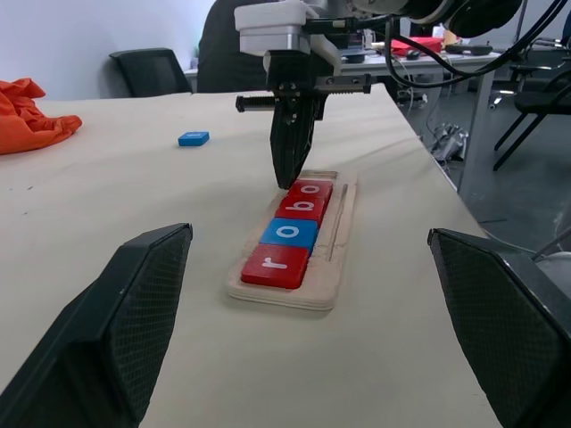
(1) Depth comparison between the spot at pixel 173,299 and the spot at pixel 342,276: which is farther?
Solution: That would be the spot at pixel 342,276.
(2) Say whether the spot at pixel 148,325 is located less than 3 cm from the camera that shot this.
Solution: No.
(3) Quick one: the spot at pixel 27,139 or the spot at pixel 168,290, which is farther out from the camera?
Solution: The spot at pixel 27,139 is further away.
(4) Could you estimate how far the spot at pixel 65,177 is from the camera, in centimeters? Round it.
Solution: I'd estimate 38 cm.
